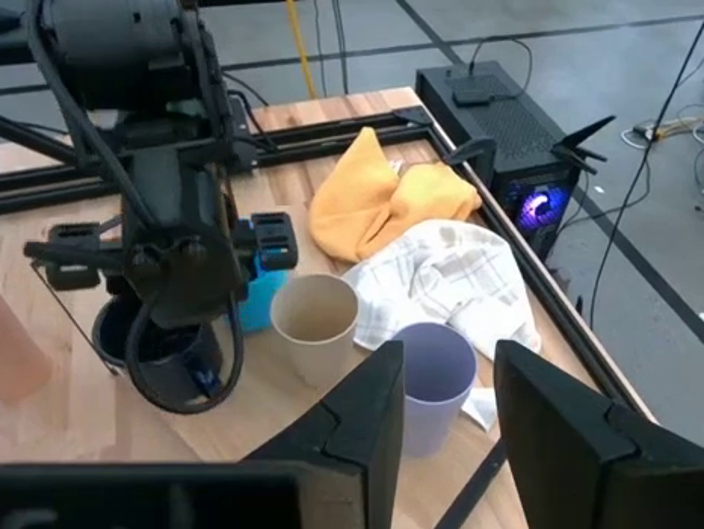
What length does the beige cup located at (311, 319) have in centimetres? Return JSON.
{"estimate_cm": 11.8}

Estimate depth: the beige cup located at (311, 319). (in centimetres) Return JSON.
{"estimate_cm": 49.9}

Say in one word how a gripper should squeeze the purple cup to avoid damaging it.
Gently

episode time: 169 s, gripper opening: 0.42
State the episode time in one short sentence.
The episode time is 169 seconds.

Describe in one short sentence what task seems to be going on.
Robot arms seem to be handling cups on a table.

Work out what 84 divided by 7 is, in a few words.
It is 12.

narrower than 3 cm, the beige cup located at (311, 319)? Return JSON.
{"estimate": false}

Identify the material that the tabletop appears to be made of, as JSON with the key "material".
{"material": "wood"}

